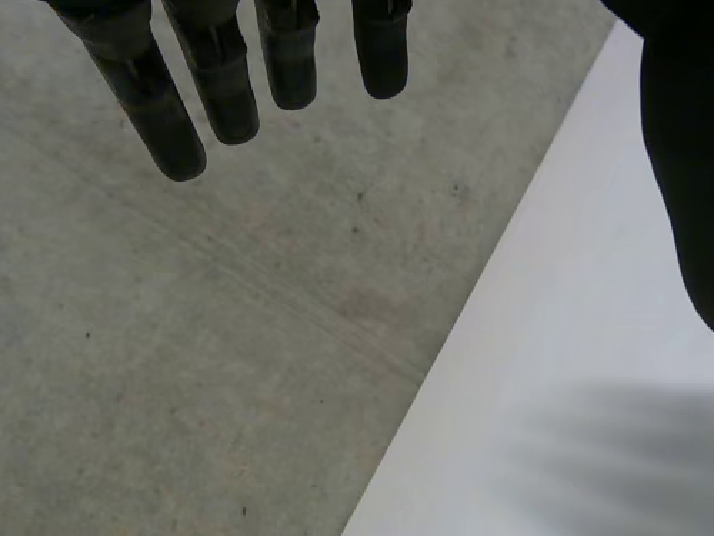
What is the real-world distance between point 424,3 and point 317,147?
0.24 metres

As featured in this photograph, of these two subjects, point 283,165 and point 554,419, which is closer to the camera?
point 554,419

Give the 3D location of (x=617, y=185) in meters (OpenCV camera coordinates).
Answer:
(0.214, -0.068, 0.450)

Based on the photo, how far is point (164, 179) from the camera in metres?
0.59

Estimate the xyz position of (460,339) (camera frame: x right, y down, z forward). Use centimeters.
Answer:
(11.0, 7.6, 58.8)

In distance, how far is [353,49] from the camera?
2.175ft

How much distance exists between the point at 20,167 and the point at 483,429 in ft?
1.62

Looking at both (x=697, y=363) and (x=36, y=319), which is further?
(x=36, y=319)

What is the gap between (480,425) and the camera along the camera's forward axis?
42.5 cm

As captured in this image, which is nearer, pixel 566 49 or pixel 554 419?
pixel 554 419

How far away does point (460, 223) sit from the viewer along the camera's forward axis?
66.0 cm

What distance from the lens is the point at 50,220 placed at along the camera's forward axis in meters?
0.56

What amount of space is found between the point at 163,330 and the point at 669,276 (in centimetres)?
45.5

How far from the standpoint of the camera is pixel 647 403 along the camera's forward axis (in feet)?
0.89

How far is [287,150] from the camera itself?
0.63 metres

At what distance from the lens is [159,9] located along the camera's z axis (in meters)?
0.62

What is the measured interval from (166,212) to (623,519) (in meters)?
0.50

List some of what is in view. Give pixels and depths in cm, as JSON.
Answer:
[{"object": "grey wall", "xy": [107, 369], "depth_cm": 55.1}]
